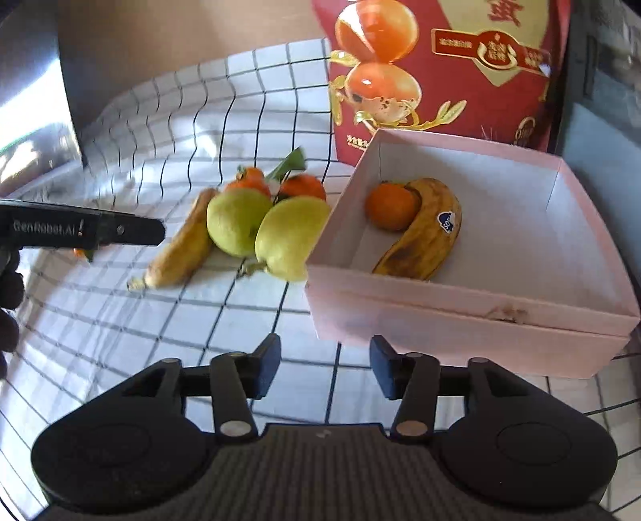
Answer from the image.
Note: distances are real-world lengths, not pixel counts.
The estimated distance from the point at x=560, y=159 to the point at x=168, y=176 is 47.6 cm.
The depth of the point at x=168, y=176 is 36.8 cm.
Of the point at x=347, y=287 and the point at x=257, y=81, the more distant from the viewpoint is the point at x=257, y=81.
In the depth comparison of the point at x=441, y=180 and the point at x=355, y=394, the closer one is the point at x=355, y=394.
